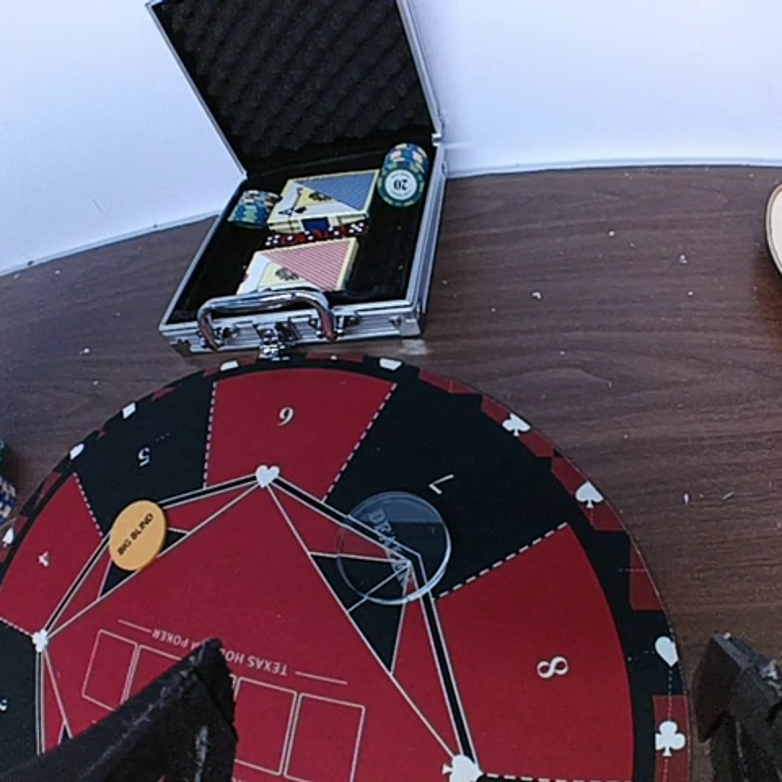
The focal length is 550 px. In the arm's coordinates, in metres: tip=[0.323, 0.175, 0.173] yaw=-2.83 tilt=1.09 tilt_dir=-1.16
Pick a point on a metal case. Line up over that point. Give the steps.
Metal case: at (269, 321)
Spot straight below the gripper: (533, 723)
Gap right in the image ≈ -0.158 m
Gap up in the image ≈ 0.244 m
Image right, in the arm's axes = (cos(yaw), sin(yaw)) = (cos(-2.83), sin(-2.83)) = (-0.952, -0.307)
Image up, in the arm's axes = (-sin(yaw), cos(yaw)) = (0.307, -0.952)
Move = gap right × image right + gap up × image up = -0.158 × (-0.952, -0.307) + 0.244 × (0.307, -0.952) = (0.225, -0.184) m
Goal = tip + move = (0.323, 0.175) + (0.225, -0.184) = (0.548, -0.009) m
Length of the move = √(0.225² + (-0.184)²) = 0.291 m
Already lined up (within 0.02 m)? 0.291 ≥ 0.02, so no
